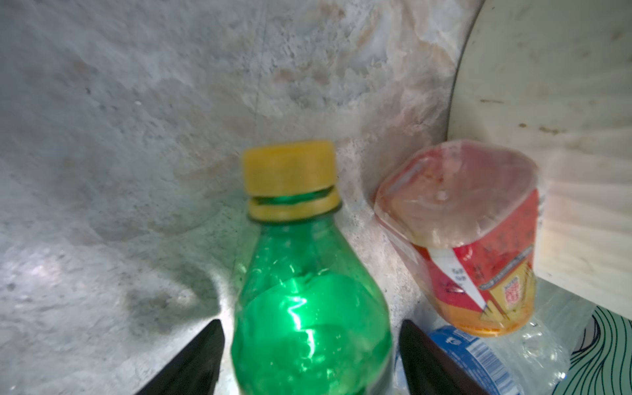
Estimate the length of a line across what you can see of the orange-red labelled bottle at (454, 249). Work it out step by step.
Physical size ≈ 9.6 cm
Opposite edges: (451, 324), (459, 140)
Size in pixels = sqrt((459 - 451)^2 + (324 - 140)^2) = 184 px
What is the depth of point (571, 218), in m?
0.101
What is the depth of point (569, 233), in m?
0.105
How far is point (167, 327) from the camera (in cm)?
9.5
